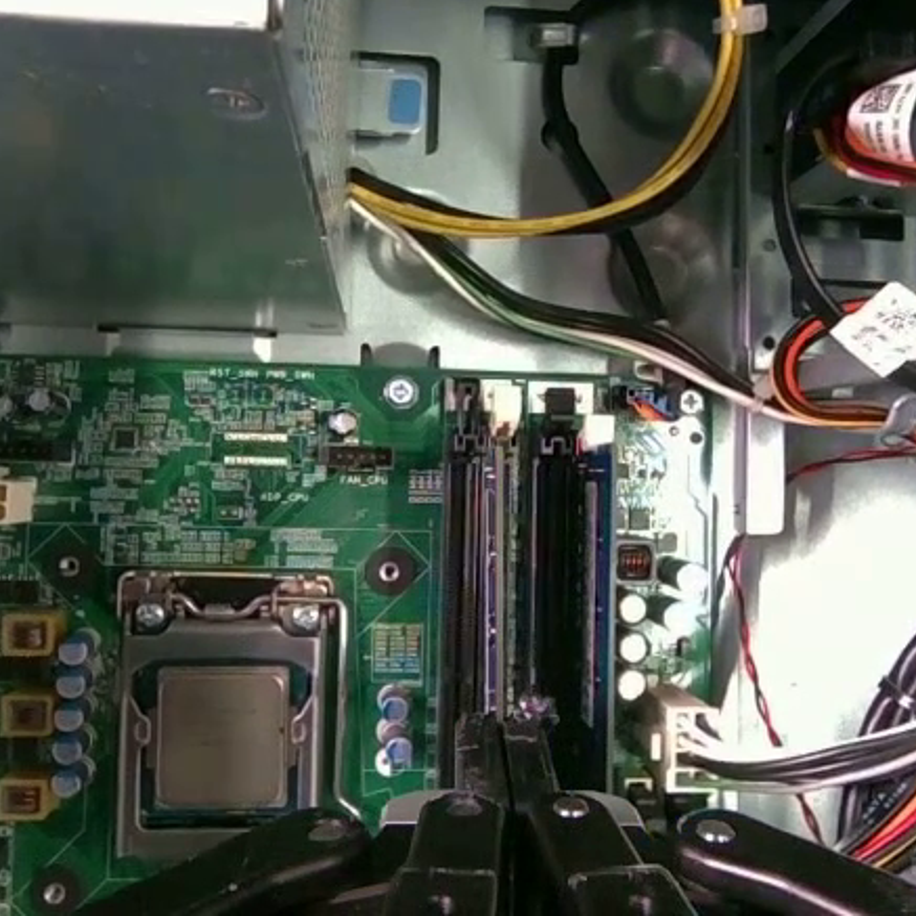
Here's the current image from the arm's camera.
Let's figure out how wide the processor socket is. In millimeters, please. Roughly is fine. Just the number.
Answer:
31
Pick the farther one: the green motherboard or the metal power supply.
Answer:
green motherboard
